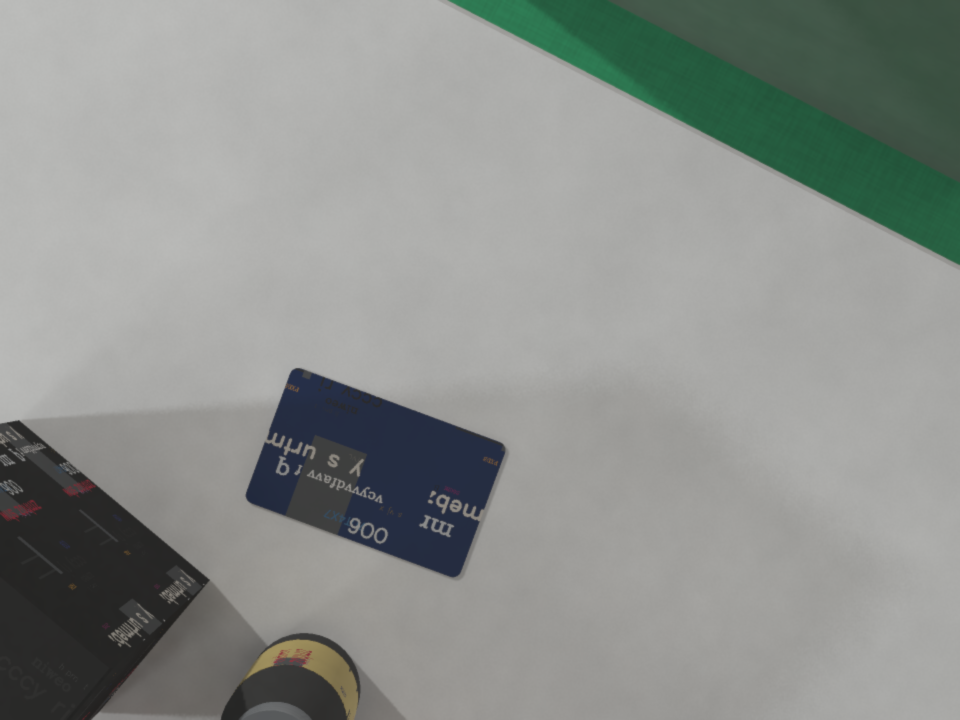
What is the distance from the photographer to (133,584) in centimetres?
57.5

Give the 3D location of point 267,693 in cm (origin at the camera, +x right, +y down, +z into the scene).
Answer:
(-6.9, 10.9, 57.4)

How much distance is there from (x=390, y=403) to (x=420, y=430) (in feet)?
0.050

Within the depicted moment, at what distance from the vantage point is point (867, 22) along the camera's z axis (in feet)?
3.881

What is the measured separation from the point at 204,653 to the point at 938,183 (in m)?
1.023

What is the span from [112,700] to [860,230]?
332 millimetres

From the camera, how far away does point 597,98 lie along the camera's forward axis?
25.90 inches

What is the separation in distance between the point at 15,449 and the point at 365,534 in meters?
0.132

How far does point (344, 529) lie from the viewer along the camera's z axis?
2.163ft

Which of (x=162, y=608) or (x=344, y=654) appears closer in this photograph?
(x=162, y=608)

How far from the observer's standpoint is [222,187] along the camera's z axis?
658 millimetres

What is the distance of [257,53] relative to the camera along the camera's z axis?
0.658 meters

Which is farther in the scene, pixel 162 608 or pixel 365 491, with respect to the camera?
pixel 365 491

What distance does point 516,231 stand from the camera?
0.659 metres

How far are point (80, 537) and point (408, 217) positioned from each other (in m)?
0.173

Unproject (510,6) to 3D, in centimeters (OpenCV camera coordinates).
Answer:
(2.6, -30.4, 151.3)

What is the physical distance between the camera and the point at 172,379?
65.9 cm

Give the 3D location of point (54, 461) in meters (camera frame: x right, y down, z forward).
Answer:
(-0.156, 0.037, 0.643)

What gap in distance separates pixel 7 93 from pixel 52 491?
0.158m

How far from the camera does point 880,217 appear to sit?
59.66 inches
